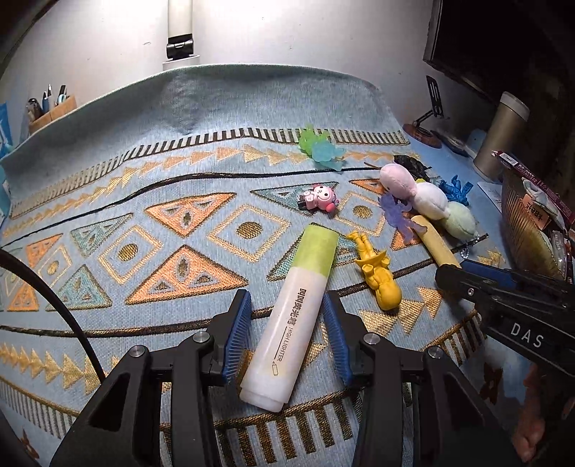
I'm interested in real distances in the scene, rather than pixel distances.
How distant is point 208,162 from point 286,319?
0.155 meters

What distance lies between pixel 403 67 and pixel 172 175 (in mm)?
437

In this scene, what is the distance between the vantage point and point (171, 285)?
12.9 cm

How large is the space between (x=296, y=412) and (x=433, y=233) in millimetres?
171

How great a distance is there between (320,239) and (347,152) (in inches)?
6.56

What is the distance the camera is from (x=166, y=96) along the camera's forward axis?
185mm

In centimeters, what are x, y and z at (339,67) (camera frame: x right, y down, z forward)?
(9.0, -28.3, 27.5)

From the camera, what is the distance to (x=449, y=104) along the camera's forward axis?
0.346 m

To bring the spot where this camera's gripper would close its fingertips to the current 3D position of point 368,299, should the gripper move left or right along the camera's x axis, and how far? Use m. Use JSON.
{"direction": "right", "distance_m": 0.055}

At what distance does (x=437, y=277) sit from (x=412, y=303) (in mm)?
30

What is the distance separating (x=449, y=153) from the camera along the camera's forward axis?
338 millimetres

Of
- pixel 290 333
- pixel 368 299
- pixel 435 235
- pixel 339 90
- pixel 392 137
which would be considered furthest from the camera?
pixel 392 137

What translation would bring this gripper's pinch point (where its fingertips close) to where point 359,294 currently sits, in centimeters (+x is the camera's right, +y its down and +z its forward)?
(4.9, 0.1, 0.5)

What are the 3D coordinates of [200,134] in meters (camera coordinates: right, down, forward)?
(-0.100, -0.124, 0.228)

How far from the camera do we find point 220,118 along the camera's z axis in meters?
0.236

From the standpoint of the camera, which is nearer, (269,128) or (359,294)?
(359,294)

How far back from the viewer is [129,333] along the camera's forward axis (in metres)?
0.104

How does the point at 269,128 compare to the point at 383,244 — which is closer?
the point at 383,244

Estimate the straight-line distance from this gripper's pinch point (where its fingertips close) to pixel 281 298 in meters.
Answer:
0.014

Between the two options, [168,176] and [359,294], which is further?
[168,176]

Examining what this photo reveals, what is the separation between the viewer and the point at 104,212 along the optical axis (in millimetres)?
163

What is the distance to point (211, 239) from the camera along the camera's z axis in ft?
0.509

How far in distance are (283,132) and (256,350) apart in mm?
246

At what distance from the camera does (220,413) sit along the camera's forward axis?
0.277 feet

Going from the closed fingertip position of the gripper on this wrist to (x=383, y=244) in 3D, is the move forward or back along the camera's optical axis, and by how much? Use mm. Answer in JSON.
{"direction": "forward", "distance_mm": 34}

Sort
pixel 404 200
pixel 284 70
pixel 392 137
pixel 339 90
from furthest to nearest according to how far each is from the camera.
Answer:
pixel 392 137 → pixel 339 90 → pixel 284 70 → pixel 404 200

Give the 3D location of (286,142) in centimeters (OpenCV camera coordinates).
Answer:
(0.2, -11.8, 25.0)
